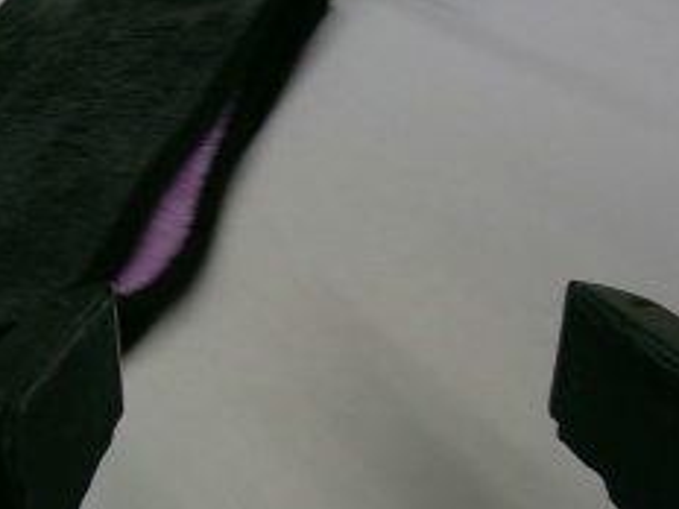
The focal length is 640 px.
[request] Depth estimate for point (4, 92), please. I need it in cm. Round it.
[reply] 24 cm
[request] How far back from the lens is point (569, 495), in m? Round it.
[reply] 0.14 m
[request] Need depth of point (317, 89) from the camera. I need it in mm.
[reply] 245 mm
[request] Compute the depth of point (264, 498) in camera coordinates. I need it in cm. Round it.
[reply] 15 cm
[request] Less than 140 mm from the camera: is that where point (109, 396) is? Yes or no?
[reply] Yes
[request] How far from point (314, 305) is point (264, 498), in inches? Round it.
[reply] 2 in
